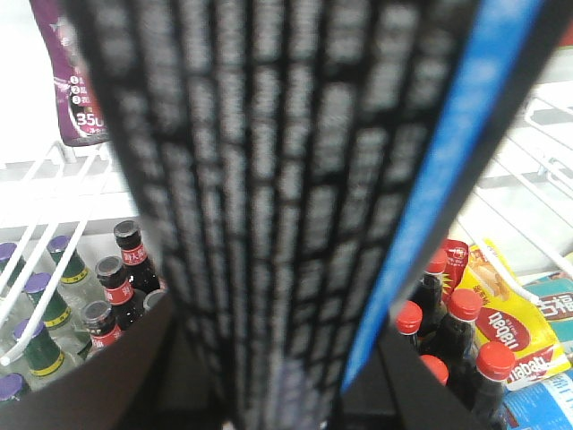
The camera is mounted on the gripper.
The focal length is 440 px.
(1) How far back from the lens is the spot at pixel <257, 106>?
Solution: Maybe 4.4 cm.
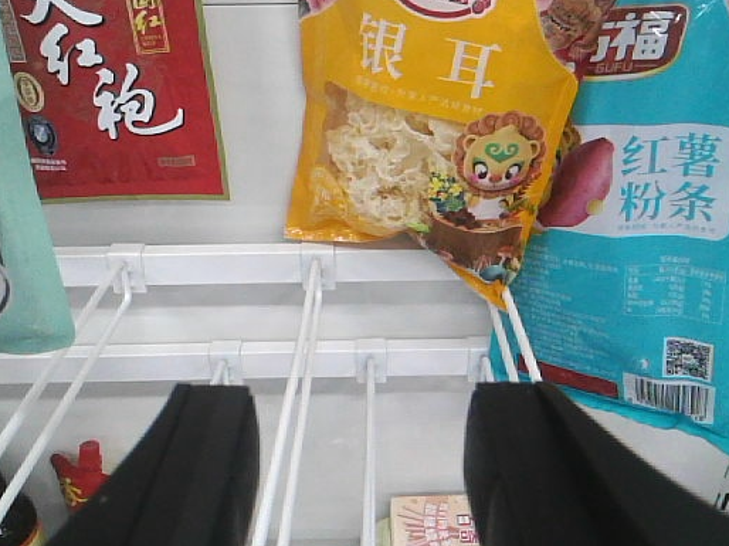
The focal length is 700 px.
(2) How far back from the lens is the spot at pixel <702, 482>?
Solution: Maybe 73.0 cm.
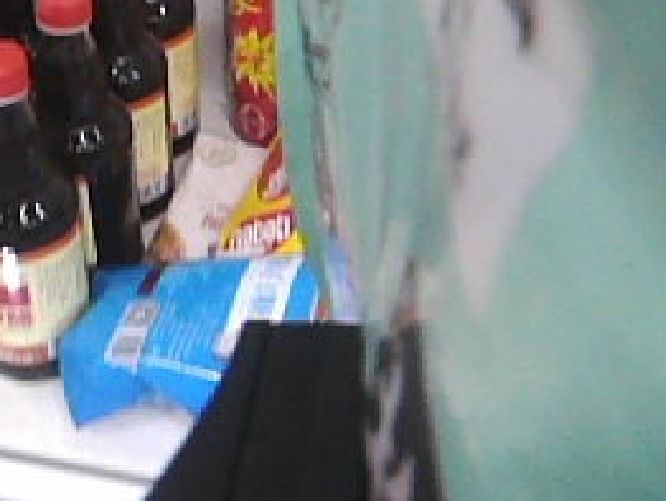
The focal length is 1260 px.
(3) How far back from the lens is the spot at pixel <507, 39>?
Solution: Maybe 6.9 cm.
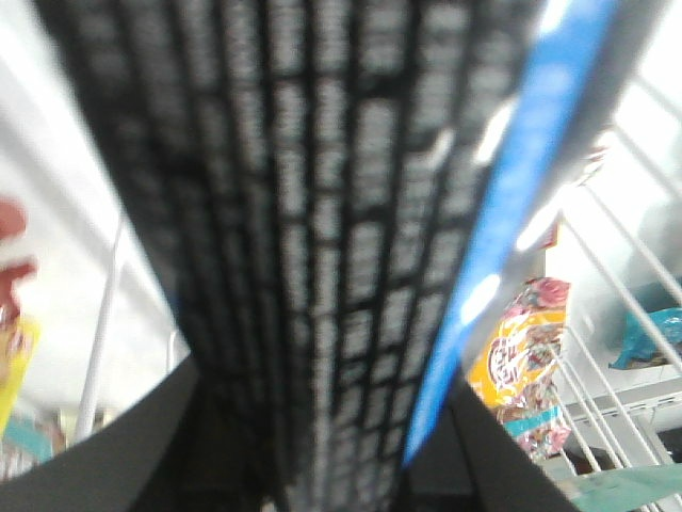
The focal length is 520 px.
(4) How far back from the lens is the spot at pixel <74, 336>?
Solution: Maybe 53.4 cm.
